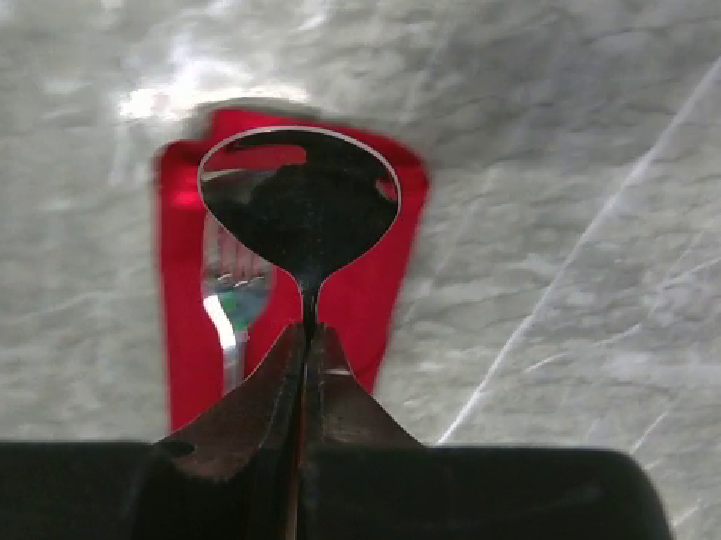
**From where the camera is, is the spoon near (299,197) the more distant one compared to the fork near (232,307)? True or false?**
false

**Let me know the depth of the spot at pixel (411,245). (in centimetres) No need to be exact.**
about 21 cm

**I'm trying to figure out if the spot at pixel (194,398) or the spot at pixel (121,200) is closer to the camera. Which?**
the spot at pixel (121,200)

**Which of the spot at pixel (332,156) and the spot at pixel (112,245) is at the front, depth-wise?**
the spot at pixel (332,156)

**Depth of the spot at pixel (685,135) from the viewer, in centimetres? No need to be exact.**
about 18 cm

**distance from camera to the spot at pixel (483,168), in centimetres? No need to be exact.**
about 19 cm

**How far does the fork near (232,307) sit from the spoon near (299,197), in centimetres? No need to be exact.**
about 11 cm

